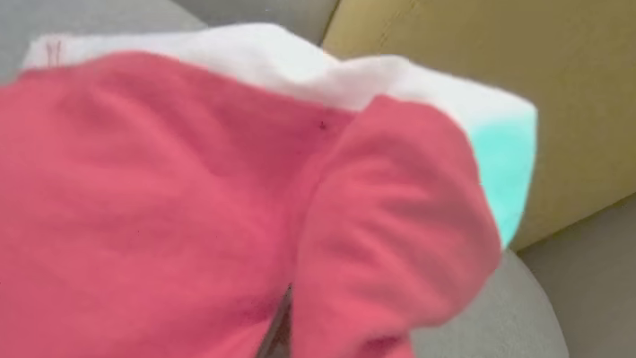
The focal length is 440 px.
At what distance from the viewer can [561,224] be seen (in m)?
0.443

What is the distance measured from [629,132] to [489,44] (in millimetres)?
140

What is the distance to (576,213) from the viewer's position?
42.8cm

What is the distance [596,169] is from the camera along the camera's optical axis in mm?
392

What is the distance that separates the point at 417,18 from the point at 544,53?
98 millimetres

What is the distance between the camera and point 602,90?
0.347 meters

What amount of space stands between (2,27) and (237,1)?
255 millimetres

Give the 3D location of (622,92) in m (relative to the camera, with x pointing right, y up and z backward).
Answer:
(0.233, 0.065, -0.345)

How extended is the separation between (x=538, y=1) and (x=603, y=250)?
26.2 cm

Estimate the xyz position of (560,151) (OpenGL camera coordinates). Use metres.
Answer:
(0.209, 0.024, -0.387)

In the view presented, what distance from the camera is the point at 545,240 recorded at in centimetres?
47.6

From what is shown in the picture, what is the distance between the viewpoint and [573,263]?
45.7 centimetres

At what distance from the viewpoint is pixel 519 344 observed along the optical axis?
12.40 inches

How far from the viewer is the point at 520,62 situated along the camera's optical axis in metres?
0.349

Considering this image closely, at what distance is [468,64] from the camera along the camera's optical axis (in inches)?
14.22

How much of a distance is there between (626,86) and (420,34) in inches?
6.33

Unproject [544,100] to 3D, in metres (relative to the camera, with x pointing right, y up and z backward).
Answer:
(0.180, 0.061, -0.362)

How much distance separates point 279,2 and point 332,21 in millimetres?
86
